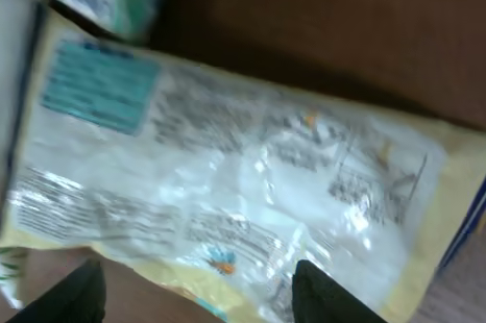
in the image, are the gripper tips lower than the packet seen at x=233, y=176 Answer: yes
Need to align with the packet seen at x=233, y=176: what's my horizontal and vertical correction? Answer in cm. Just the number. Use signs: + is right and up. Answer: +1.4, +0.5
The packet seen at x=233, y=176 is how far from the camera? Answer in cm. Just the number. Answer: 13.9
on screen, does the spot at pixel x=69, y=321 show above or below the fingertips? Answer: below
